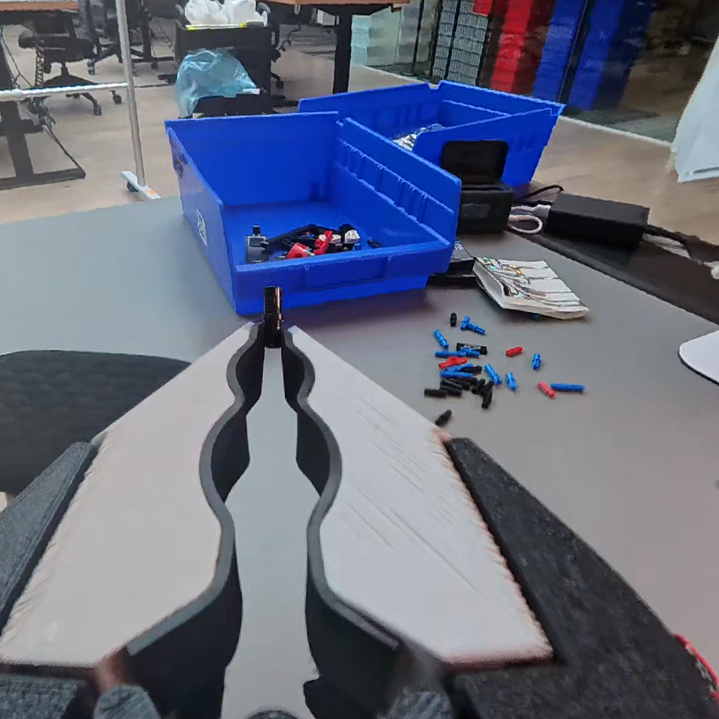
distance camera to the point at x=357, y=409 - 10.5 cm.
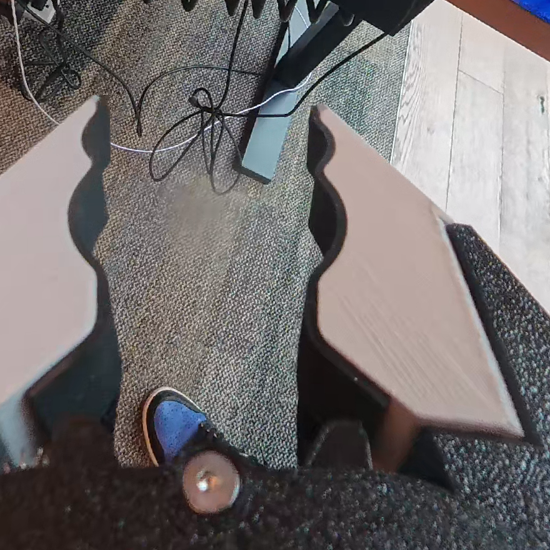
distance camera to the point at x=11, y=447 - 6.6 cm.
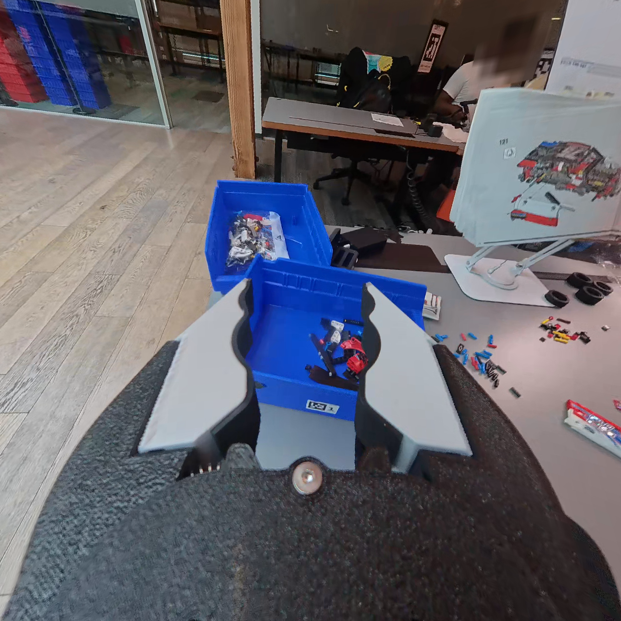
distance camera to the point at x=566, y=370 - 46.2 cm.
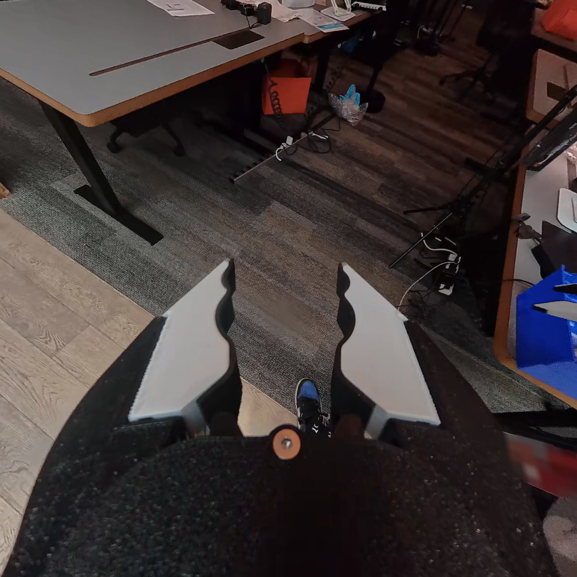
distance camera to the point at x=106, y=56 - 80.6 cm.
